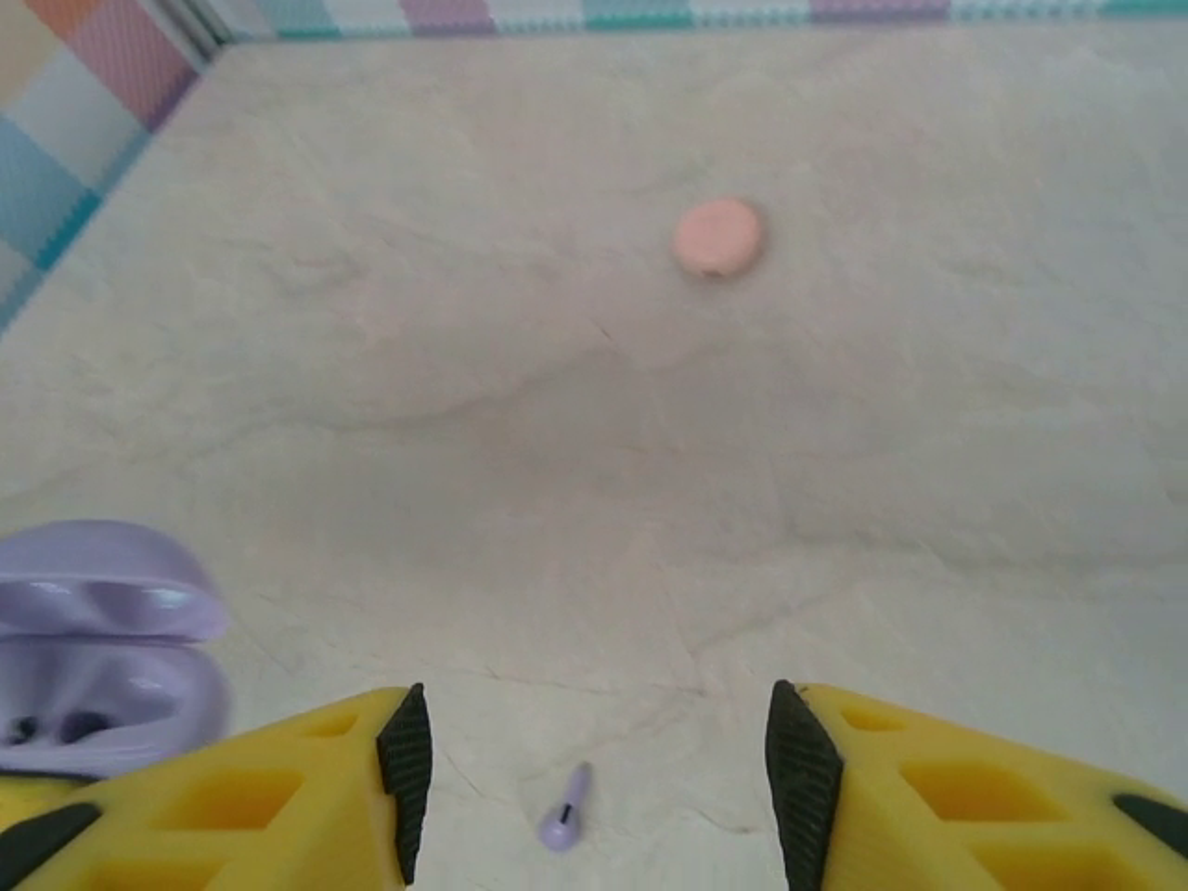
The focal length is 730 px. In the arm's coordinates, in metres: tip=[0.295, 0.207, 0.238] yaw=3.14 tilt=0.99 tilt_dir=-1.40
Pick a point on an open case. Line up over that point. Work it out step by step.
Open case: pixel (93, 650)
Going straight down, the gripper lands at: (748, 812)
Error right in the image ≈ -0.093 m
Error up in the image ≈ 0.018 m
Image right, in the arm's axes = (cos(yaw), sin(yaw)) = (cos(3.14), sin(3.14)) = (-1.000, 0.002)
Image up, in the arm's axes = (-sin(yaw), cos(yaw)) = (-0.002, -1.000)
Move = error right · image right + error up · image up = -0.093 · (-1.000, 0.002) + 0.018 · (-0.002, -1.000) = (0.093, -0.018) m
New position = tip + move = (0.295, 0.207) + (0.093, -0.018) = (0.388, 0.189) m
Length of the move = √(0.093² + (-0.018)²) = 0.095 m
Lined up before moving (within 0.02 m)? 0.095 ≥ 0.02, so no
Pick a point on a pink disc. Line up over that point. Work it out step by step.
Pink disc: pixel (717, 236)
Going straight down, the gripper lands at: (748, 812)
Error right in the image ≈ 0.018 m (as if seen from straight overhead; perspective puts the point's pixel left of the landing spot)
Error up in the image ≈ 0.283 m
Image right, in the arm's axes = (cos(yaw), sin(yaw)) = (cos(3.14), sin(3.14)) = (-1.000, 0.002)
Image up, in the arm's axes = (-sin(yaw), cos(yaw)) = (-0.002, -1.000)
Move = error right · image right + error up · image up = 0.018 · (-1.000, 0.002) + 0.283 · (-0.002, -1.000) = (-0.019, -0.283) m
New position = tip + move = (0.295, 0.207) + (-0.019, -0.283) = (0.276, -0.076) m
Length of the move = √((-0.019)² + (-0.283)²) = 0.284 m
Lined up before moving (within 0.02 m)? 0.284 ≥ 0.02, so no
